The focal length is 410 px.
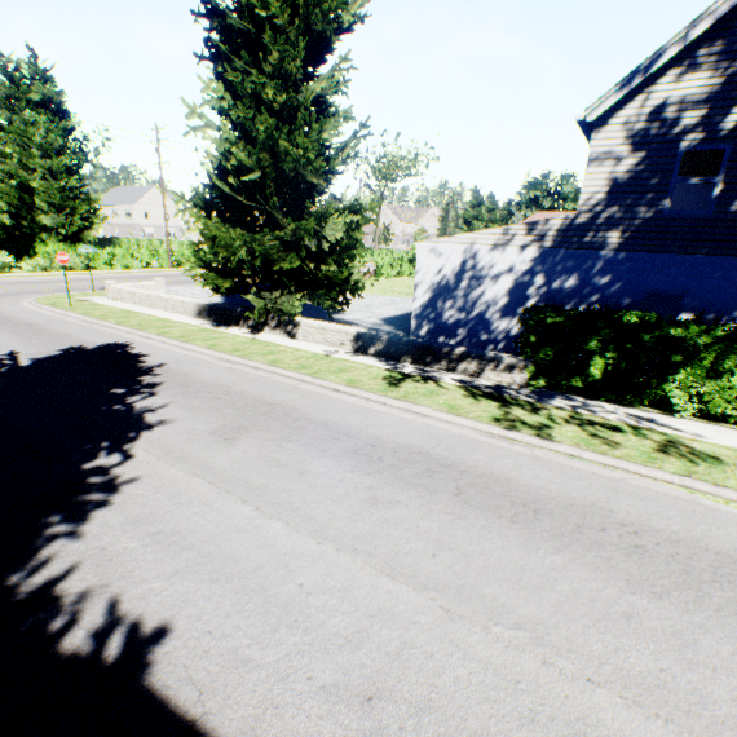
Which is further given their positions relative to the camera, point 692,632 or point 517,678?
point 692,632

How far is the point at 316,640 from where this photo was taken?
372 centimetres

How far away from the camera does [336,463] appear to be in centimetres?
674

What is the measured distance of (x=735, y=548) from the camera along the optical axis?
17.2 ft

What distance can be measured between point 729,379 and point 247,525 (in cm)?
977

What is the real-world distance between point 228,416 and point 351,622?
5.31 meters

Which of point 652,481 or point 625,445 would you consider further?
point 625,445

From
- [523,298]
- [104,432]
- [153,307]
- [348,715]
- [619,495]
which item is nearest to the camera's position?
[348,715]

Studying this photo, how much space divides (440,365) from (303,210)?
8.06 meters

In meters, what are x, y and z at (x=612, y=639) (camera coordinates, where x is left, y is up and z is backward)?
(-2.32, -2.58, -3.89)

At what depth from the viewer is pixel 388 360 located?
12.5 metres

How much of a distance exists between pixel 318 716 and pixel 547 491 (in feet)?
14.8

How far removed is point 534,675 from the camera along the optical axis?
3.52 metres

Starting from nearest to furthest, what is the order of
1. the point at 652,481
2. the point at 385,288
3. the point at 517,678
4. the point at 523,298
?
the point at 517,678 → the point at 652,481 → the point at 523,298 → the point at 385,288

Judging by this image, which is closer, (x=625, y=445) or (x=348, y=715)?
(x=348, y=715)

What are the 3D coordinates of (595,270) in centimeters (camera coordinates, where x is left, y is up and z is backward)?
(-664, 284, -1225)

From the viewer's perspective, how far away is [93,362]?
36.7 ft

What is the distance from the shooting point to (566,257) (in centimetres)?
1258

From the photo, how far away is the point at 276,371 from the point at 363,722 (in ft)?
28.6

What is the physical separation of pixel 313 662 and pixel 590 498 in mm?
4655

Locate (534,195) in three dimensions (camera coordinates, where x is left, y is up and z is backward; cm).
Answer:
(-2380, 2464, -6017)

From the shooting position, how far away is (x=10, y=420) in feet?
25.0

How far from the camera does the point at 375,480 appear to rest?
249 inches
